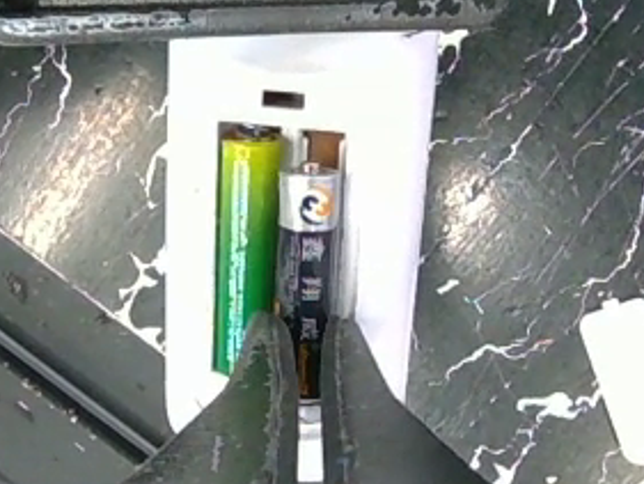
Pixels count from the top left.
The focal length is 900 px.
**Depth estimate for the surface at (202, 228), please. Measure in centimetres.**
15.2cm.

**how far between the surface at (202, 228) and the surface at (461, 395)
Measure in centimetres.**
22.3cm.

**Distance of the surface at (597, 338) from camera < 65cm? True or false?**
True.

